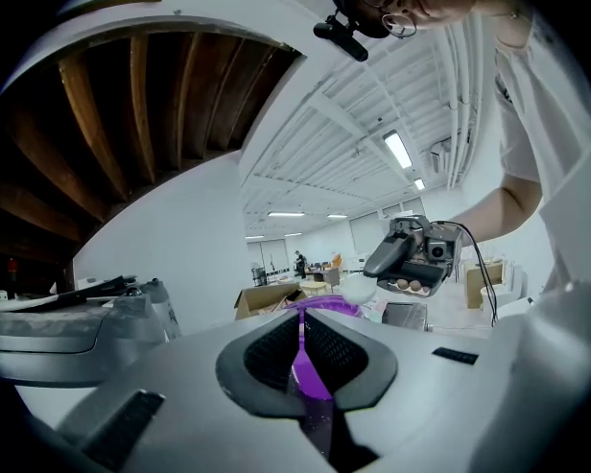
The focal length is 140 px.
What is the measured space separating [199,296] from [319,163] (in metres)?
2.61

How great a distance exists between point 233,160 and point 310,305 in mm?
1946

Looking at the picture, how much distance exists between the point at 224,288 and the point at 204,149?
4.765 ft

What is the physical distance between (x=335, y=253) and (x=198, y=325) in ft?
13.00

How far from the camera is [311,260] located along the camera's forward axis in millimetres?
4446

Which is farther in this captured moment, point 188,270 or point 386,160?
point 386,160

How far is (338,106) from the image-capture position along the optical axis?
1.30m

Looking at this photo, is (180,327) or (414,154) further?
(414,154)

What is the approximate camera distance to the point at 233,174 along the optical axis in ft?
5.43

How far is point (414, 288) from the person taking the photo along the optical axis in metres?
0.17

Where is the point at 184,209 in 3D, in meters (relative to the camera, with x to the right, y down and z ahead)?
(-1.090, -0.264, 1.217)

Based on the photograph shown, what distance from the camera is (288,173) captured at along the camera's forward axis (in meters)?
2.58

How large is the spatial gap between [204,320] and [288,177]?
264.2 cm

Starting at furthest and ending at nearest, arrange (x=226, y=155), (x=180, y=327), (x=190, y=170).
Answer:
(x=226, y=155), (x=190, y=170), (x=180, y=327)

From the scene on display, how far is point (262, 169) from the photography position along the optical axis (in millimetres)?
2348

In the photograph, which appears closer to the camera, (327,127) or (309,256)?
(327,127)

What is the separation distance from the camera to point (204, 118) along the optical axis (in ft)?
2.83

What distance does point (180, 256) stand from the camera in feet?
3.74

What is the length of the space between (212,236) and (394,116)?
276.8 centimetres

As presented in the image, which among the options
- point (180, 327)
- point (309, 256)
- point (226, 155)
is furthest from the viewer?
point (309, 256)

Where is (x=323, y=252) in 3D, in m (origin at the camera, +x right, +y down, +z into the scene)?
(0.887, 0.515, 4.460)

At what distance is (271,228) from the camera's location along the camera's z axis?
399.4 centimetres

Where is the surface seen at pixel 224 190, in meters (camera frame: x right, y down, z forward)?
(-0.832, -0.535, 1.547)
